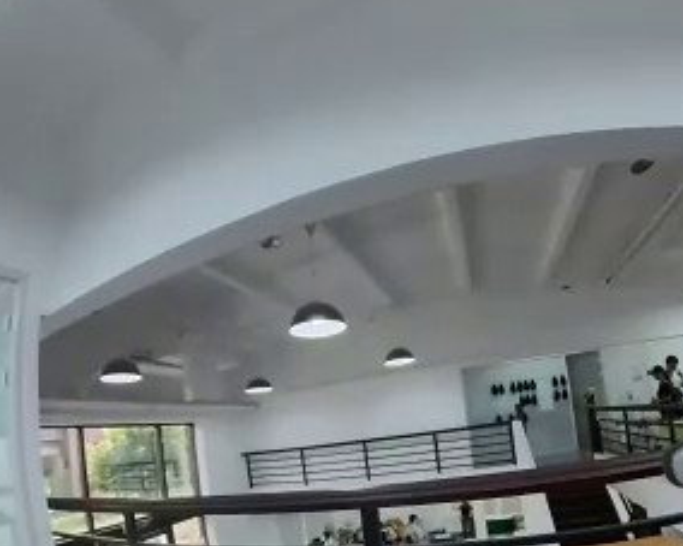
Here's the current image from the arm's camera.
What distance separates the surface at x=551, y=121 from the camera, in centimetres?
I'd estimate 122.4 centimetres.
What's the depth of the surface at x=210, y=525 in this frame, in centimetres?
572.6 centimetres or so.
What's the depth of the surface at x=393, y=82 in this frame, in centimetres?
157.0 centimetres.
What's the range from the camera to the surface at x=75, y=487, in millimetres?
Roughly 4170 millimetres.
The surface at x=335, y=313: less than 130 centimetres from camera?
No.
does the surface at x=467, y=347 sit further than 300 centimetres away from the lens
Yes.
